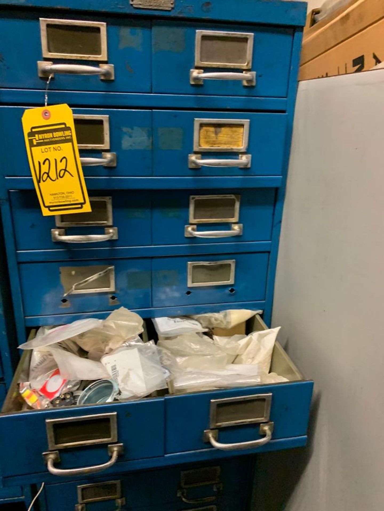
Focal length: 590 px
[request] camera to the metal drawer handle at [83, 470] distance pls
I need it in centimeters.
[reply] 62.3 cm.
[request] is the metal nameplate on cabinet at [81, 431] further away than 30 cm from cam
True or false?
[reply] True.
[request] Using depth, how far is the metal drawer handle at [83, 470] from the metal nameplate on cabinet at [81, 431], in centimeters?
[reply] 4.1 cm.
